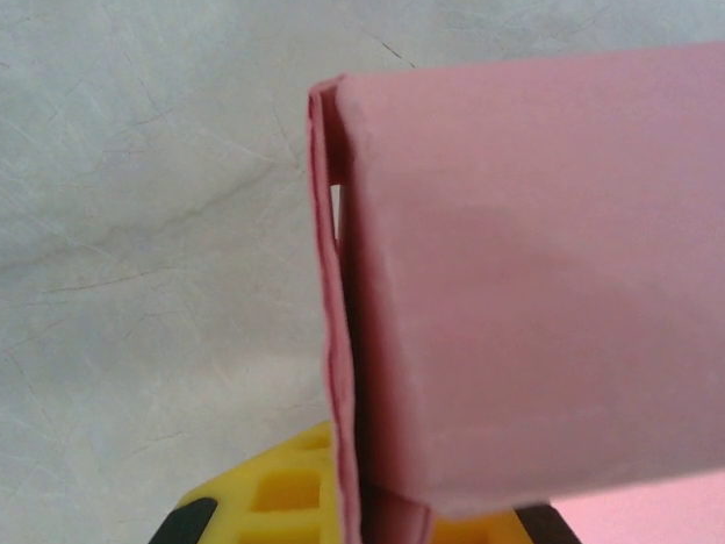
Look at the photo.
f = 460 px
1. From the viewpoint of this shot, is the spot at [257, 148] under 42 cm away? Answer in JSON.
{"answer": true}
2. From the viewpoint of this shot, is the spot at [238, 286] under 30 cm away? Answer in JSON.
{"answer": true}
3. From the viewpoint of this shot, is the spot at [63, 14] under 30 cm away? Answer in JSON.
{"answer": true}
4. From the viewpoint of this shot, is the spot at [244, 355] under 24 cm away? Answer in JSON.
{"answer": true}
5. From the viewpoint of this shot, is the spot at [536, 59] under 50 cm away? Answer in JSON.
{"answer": true}
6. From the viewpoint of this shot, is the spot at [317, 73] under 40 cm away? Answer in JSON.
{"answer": true}
